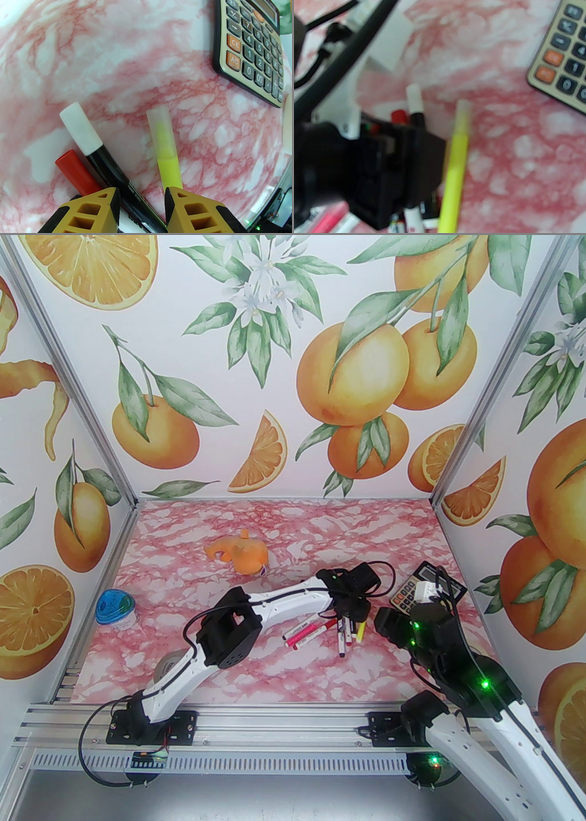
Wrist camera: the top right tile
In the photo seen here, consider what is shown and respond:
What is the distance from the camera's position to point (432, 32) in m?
0.340

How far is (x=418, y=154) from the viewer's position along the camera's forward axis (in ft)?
0.659

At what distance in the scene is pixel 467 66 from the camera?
1.022 feet

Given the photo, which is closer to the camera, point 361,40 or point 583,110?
point 361,40

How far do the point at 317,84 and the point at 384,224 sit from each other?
4.32 inches

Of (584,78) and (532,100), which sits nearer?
(584,78)

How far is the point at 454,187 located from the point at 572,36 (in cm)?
18.2

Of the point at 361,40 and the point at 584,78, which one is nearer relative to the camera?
the point at 361,40

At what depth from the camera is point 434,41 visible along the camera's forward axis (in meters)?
0.334

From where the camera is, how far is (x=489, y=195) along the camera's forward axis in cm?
26.4

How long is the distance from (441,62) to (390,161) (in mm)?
167

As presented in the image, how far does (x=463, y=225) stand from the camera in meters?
0.263

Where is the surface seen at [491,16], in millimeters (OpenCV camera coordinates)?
(59, -112, 320)

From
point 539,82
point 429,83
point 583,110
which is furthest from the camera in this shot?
point 429,83

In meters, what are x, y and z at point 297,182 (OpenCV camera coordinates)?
(-0.078, 0.036, 0.149)

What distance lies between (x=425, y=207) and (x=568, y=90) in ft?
0.549

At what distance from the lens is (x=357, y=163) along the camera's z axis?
0.182 meters

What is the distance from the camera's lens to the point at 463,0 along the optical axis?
1.118 feet

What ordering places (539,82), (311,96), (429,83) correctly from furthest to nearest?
(429,83) → (539,82) → (311,96)

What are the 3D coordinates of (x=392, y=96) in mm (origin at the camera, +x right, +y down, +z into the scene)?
(-52, -22, 331)

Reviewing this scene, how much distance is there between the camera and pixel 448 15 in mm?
340

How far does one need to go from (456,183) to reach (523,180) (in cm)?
6.0

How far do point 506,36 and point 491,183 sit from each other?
15.4 centimetres
